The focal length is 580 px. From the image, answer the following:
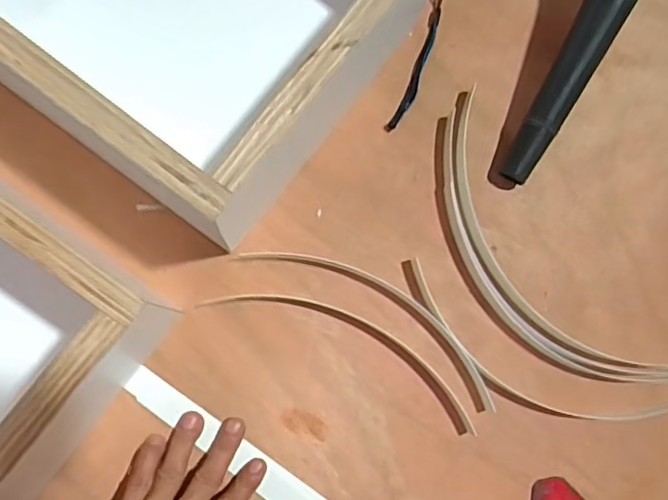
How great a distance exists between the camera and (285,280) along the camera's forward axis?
497mm

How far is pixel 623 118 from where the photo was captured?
53.7cm

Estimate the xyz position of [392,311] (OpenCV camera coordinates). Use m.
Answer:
(0.051, 0.054, 0.498)

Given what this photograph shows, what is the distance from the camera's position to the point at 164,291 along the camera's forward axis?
19.09 inches

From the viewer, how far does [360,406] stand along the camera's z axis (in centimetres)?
49.0

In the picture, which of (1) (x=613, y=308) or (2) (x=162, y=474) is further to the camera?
(1) (x=613, y=308)

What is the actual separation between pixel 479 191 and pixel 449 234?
5.2cm

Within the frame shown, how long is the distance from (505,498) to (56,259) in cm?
39.9

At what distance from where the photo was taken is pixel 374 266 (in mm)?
507

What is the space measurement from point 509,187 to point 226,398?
1.007ft

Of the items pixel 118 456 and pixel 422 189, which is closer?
pixel 118 456

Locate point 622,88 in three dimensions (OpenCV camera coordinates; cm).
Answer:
(27.0, -15.0, 54.2)

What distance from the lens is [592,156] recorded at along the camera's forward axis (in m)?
0.53

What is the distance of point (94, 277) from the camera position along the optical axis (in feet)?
1.16

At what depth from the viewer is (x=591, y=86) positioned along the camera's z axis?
1.771 feet

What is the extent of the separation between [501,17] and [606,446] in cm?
40.0

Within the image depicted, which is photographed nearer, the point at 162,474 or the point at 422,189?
the point at 162,474

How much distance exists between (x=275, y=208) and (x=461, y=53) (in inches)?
8.61

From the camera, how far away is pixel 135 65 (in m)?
0.53

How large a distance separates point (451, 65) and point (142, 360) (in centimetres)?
36.6

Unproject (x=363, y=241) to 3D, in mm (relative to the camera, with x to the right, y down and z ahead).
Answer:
(27, -7, 510)
